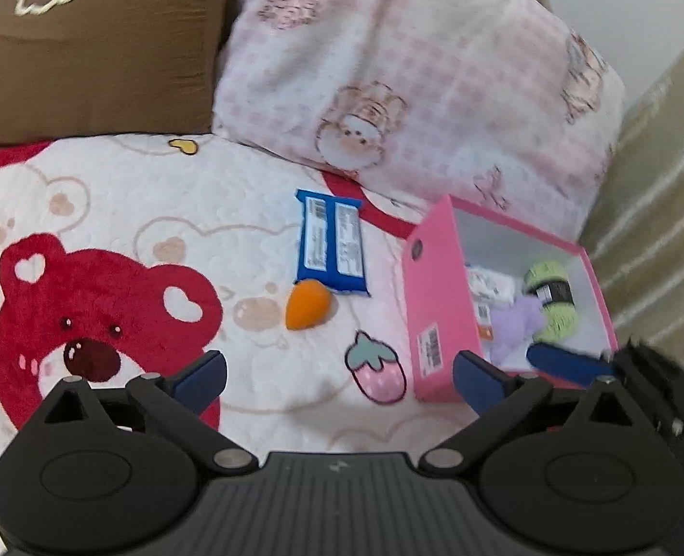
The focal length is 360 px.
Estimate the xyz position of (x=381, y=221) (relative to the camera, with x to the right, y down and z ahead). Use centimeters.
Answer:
(5.1, -7.4, 46.4)

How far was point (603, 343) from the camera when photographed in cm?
39.8

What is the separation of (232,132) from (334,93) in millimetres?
135

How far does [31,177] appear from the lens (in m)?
0.28

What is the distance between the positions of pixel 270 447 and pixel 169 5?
449mm

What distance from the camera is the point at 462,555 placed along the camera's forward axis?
37 millimetres

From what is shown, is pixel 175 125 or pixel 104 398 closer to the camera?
pixel 104 398

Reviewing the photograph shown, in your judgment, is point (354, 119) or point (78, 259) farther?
point (354, 119)

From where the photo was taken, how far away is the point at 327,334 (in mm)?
357

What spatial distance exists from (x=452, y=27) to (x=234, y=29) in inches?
10.27

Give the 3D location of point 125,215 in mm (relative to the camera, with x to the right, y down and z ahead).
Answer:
(-220, -62, 316)

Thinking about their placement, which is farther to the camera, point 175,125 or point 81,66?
point 175,125

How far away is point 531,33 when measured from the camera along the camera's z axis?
0.34 meters

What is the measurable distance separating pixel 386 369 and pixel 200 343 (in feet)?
0.61

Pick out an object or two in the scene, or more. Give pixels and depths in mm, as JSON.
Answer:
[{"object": "bed", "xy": [90, 189], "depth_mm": 308}]

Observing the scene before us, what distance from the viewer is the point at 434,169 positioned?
1.495 ft

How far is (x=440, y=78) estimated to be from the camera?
15.20 inches

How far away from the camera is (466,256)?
0.48m
